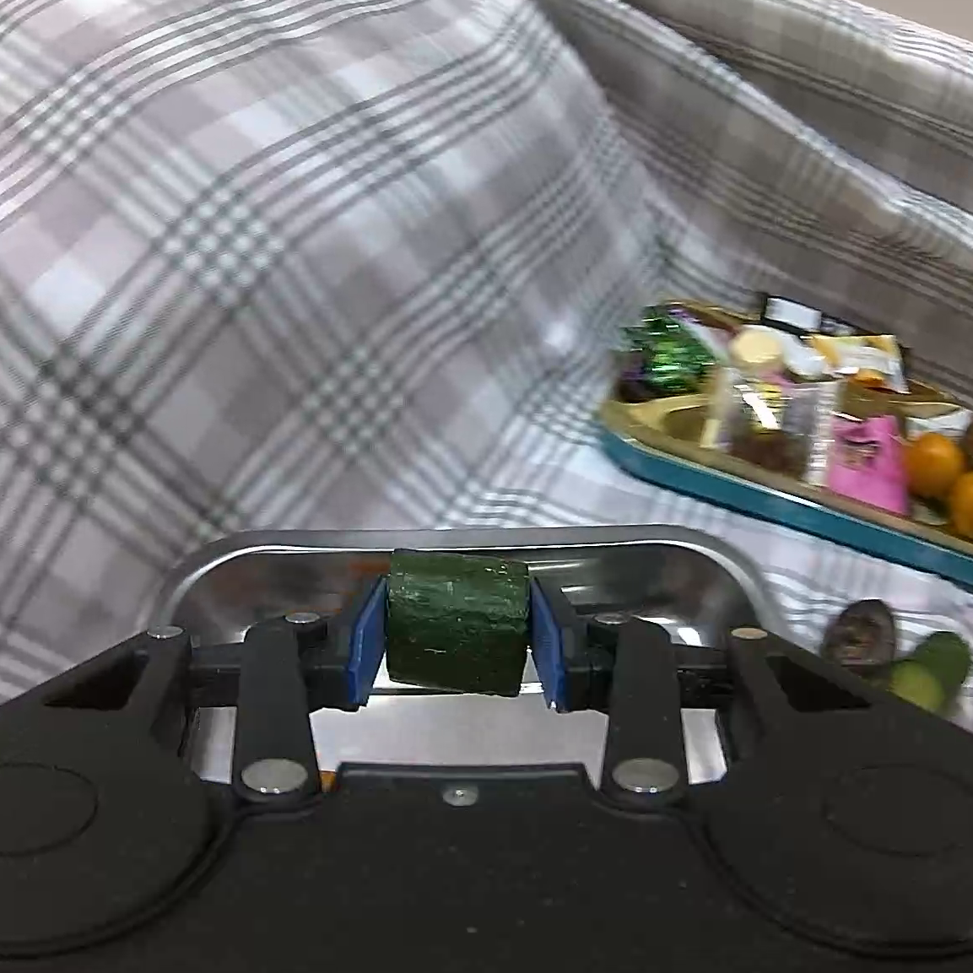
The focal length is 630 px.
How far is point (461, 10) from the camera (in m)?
0.361
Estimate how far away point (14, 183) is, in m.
0.187
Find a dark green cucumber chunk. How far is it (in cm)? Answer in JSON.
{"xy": [454, 610], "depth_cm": 13.3}
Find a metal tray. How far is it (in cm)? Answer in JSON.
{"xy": [683, 580], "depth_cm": 25.6}
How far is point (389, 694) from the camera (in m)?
0.234
